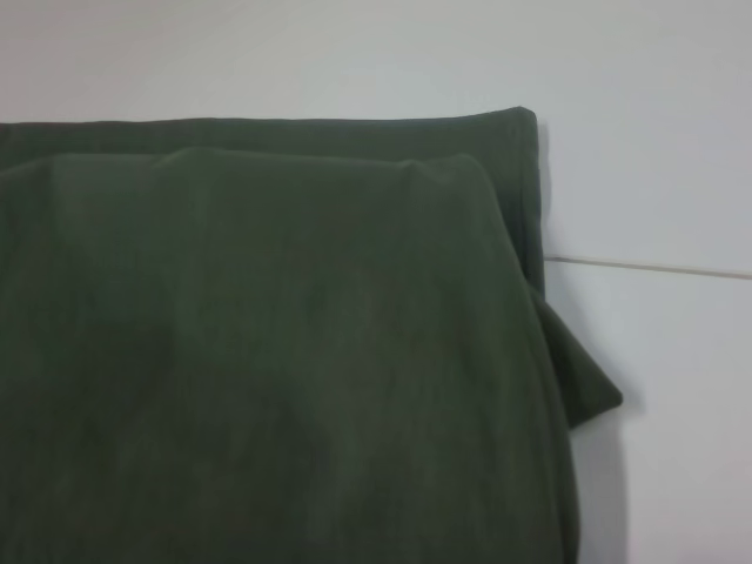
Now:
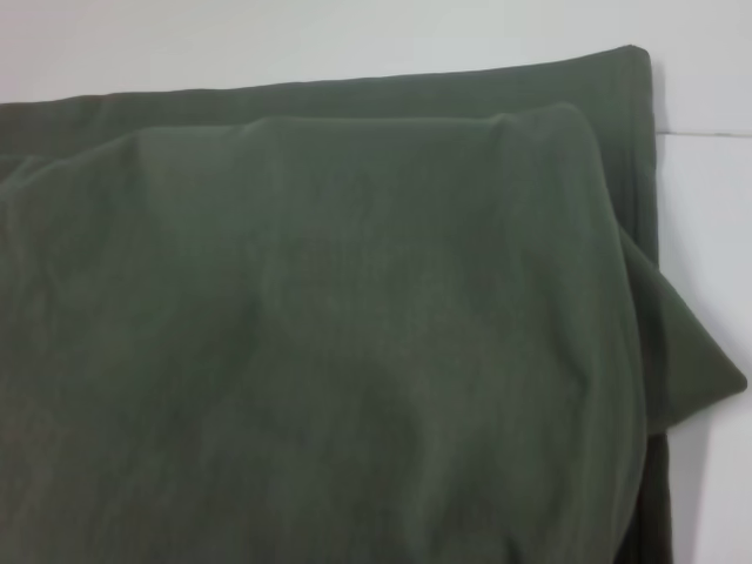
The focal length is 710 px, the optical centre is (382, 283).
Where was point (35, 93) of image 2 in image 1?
out of view
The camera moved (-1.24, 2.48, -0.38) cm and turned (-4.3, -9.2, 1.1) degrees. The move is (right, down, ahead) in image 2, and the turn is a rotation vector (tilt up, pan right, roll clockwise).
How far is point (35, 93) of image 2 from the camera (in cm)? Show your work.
In image 1: out of view, so can't triangulate
Depth ≈ 40.6 cm
